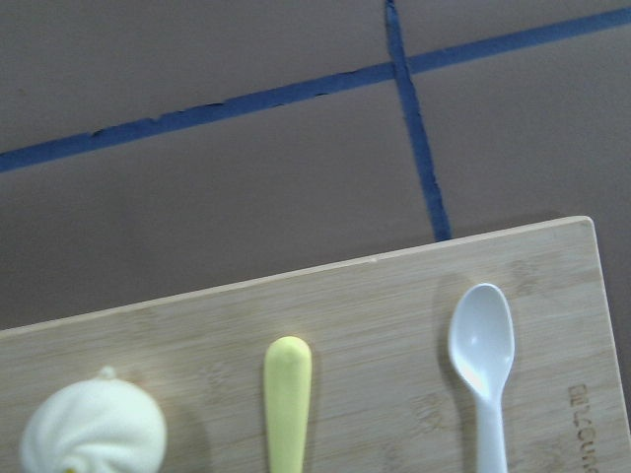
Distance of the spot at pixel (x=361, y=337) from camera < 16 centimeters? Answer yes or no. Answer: no
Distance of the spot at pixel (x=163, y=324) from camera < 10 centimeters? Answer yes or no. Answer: no
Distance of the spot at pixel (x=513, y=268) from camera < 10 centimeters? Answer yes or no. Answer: no
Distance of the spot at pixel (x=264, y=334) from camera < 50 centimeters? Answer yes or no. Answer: yes
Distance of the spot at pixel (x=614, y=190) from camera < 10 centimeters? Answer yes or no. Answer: no
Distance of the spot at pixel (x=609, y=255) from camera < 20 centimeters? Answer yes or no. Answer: no
